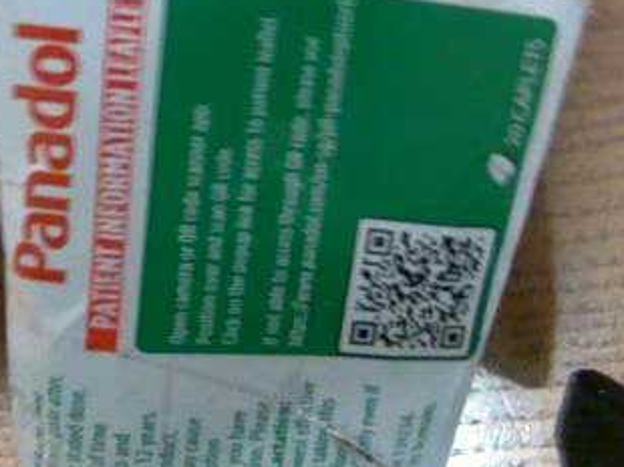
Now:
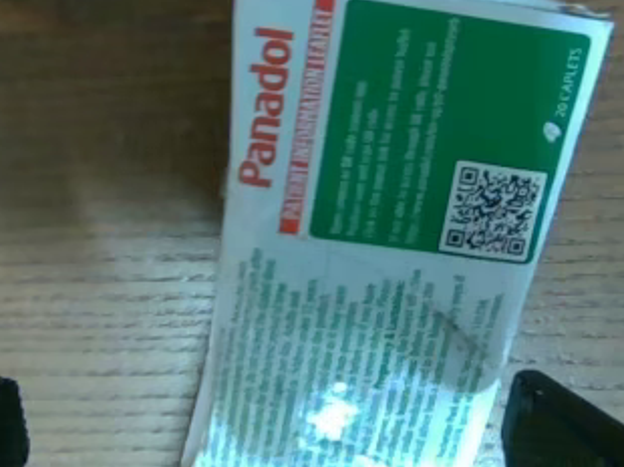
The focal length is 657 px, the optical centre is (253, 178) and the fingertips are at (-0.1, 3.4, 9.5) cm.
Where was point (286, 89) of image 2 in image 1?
[77, 125]
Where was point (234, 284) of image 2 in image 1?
[32, 424]
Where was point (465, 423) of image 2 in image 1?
out of view
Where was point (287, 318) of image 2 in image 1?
out of view
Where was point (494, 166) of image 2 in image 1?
[416, 224]
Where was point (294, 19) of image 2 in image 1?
[81, 7]
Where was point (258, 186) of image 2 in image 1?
[46, 281]
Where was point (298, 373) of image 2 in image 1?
out of view
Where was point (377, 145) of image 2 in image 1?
[234, 205]
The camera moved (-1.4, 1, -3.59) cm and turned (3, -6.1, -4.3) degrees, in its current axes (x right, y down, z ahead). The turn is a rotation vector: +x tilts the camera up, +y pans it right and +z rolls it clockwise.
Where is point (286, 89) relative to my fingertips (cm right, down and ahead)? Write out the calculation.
Match in image 1: (77, 125)
Lens distortion: small
With the camera's turn undone = (77, 125) rotated by (-3, 6.1, 4.3) degrees = (154, 150)
Shift in x = 154 - 286 = -132 px
Pixels from centre = 154 - 253 = -99 px
Depth = (focal length * move right - pixels from centre * move ahead) / shift = (657 * (-1.4) - (-99) * (-3.59)) / (-132) = (-919.8 - 355.41) / (-132) = -1275.21 / (-132) = 9.7 cm
Right of the camera = (x - centre x) * depth / focal length = (286 - 253) * 9.7 / 657 = 0.5 cm
Down from the camera = (y - centre y) * depth / focal length = (89 - 178) * 9.7 / 657 = -1.3 cm
From the fingertips = (right, down, depth) - fingertips = (0.5, -1.3, 9.7) - (-0.1, 3.4, 9.5) = (0.6, -4.7, 0.2) cm
Between the fingers? no
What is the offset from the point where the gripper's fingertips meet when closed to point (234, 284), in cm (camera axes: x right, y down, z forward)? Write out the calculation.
Match in image 1: (32, 424)
Lens distortion: small
With the camera's turn undone = (32, 424) rotated by (-3, 6.1, 4.3) degrees = (85, 441)
Shift in y = 441 - 284 = 157 px
Pixels from centre = 441 - 178 = 263 px
Depth = (focal length * move down - pixels from centre * move ahead) / shift = (657 * 1 - 263 * (-3.59)) / 157 = (657 - (-944.17)) / 157 = 1601.17 / 157 = 10.2 cm
Right of the camera = (x - centre x) * depth / focal length = (234 - 253) * 10.2 / 657 = -0.3 cm
Down from the camera = (y - centre y) * depth / focal length = (284 - 178) * 10.2 / 657 = 1.6 cm
From the fingertips = (right, down, depth) - fingertips = (-0.3, 1.6, 10.2) - (-0.1, 3.4, 9.5) = (-0.2, -1.8, 0.7) cm
Between the fingers? maybe
